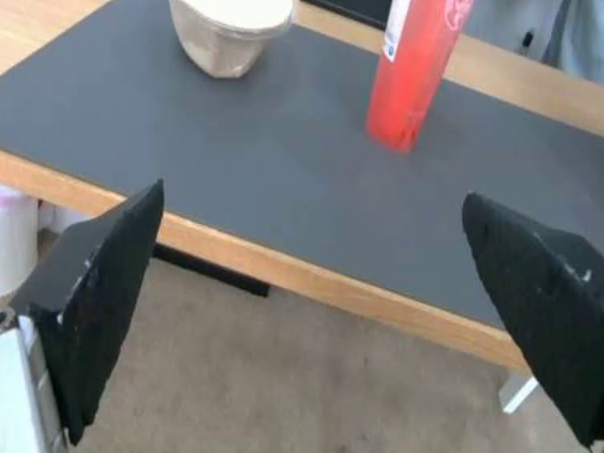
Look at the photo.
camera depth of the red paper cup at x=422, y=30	13.8 in.
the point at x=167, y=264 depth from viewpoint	50.5 in.
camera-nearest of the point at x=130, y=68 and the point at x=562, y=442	The point at x=130, y=68.
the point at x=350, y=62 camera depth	21.4 in.
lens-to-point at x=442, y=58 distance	14.5 in.
